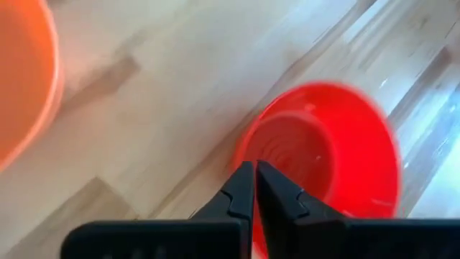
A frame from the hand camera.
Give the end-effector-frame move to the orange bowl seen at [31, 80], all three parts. Left: 12.3cm, up: 3.7cm, forward: 3.6cm
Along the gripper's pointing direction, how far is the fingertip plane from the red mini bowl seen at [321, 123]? Roughly 8.1cm
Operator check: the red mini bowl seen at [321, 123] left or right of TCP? Right
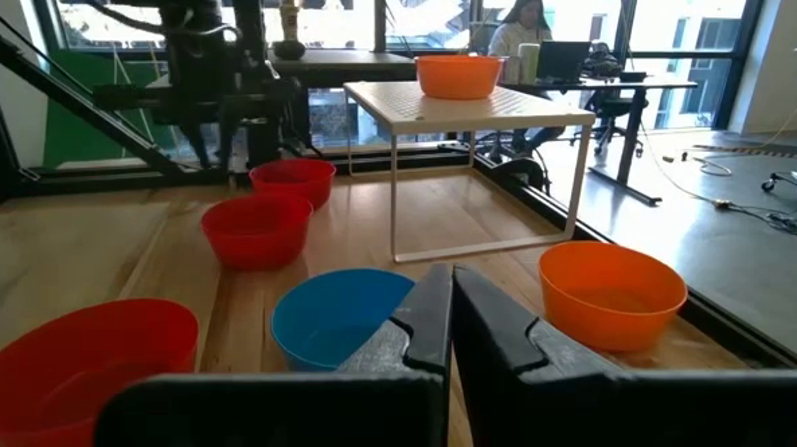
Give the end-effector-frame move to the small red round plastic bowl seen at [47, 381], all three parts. Left: 25.8cm, down: 15.8cm, forward: 14.2cm
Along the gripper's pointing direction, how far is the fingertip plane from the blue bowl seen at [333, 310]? Roughly 22.3cm
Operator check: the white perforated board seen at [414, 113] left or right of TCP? Left
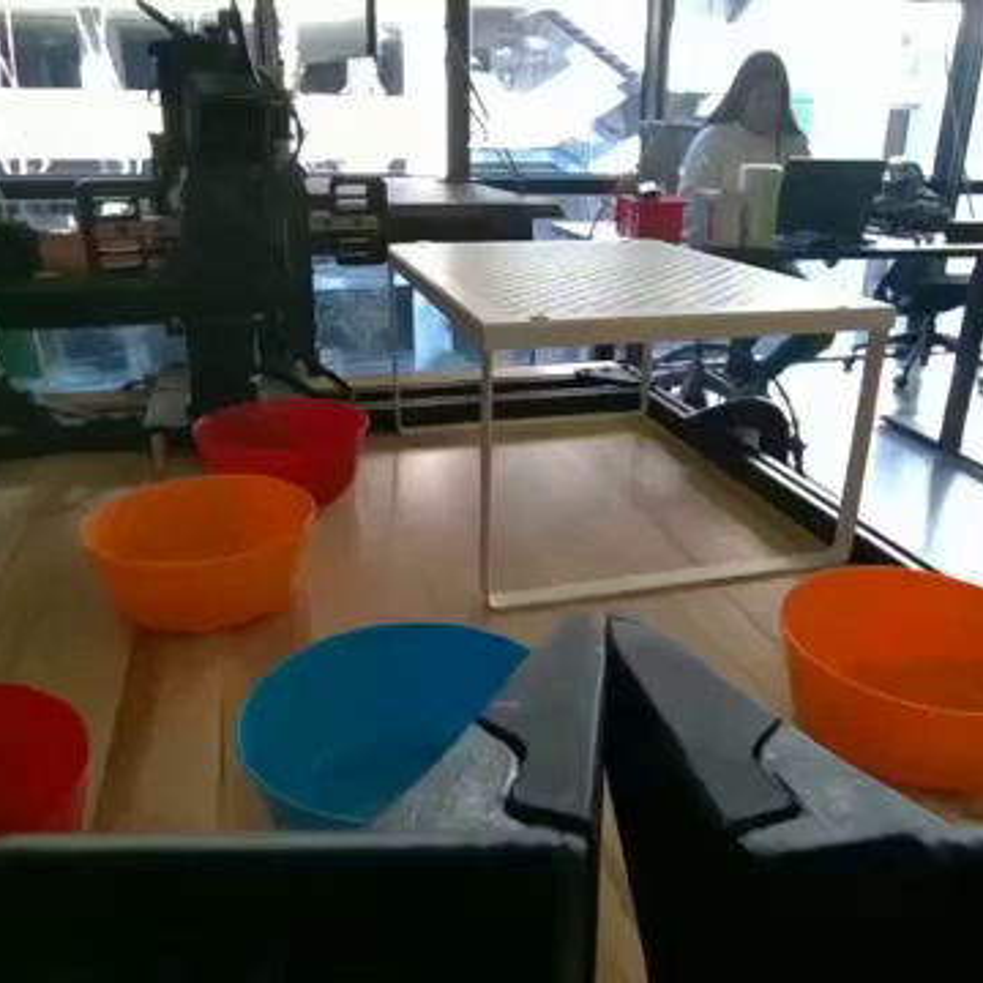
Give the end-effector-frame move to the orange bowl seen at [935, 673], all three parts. Right: 17.7cm, down: 16.5cm, forward: 26.7cm
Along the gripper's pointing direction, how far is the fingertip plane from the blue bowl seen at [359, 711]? Roughly 22.2cm
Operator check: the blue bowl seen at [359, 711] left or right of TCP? Left
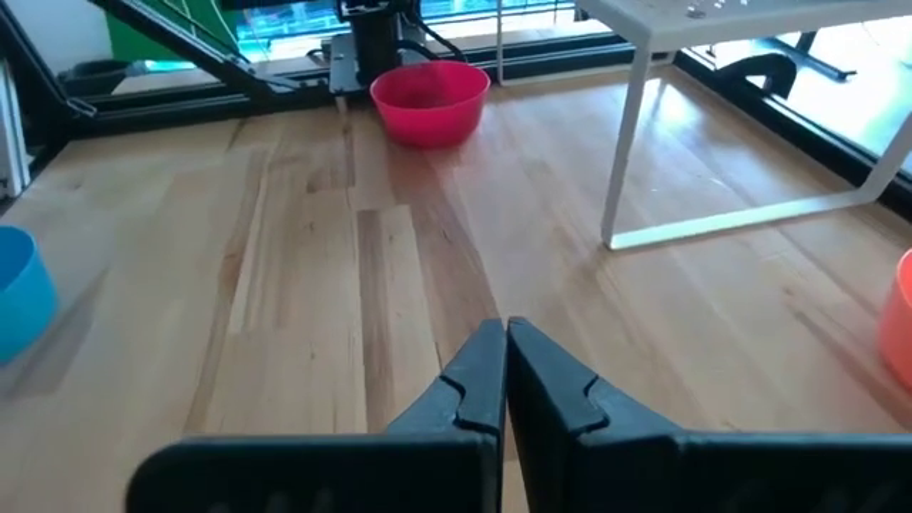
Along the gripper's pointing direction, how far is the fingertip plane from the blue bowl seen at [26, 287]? Roughly 17.1cm
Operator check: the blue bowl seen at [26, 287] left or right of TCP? Left
